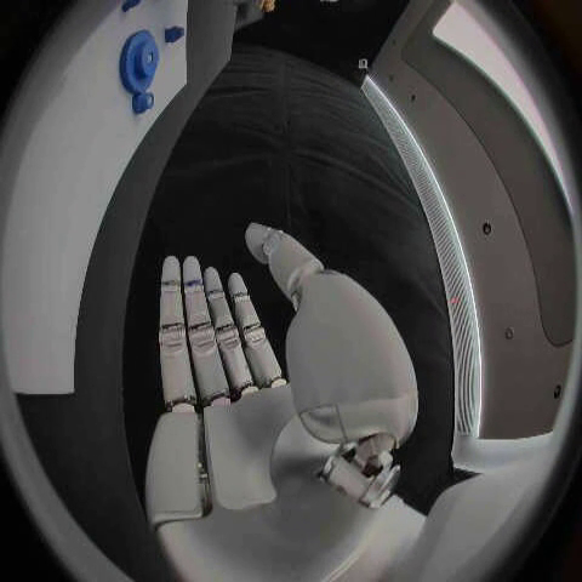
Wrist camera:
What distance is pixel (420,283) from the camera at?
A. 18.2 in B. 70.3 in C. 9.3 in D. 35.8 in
D
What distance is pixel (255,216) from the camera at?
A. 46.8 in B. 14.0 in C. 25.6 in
C
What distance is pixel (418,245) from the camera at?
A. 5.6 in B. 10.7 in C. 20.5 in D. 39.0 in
D
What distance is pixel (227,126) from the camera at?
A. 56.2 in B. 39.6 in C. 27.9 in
C
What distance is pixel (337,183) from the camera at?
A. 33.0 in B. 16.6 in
A
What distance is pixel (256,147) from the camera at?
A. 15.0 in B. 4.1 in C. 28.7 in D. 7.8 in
C
